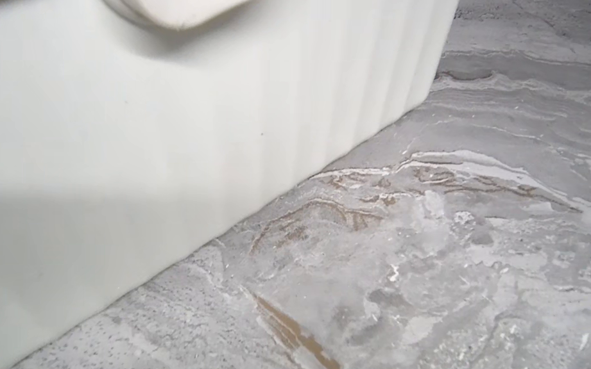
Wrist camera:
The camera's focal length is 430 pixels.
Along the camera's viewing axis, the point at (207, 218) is 183mm out.
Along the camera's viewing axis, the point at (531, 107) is 279mm out.
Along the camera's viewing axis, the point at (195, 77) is 135mm out.
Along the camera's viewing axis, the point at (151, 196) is 152mm out.
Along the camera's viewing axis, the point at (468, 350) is 168mm out.
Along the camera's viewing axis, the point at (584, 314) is 180mm out.
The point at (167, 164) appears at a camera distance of 148mm.
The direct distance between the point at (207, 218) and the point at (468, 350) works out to 116mm.
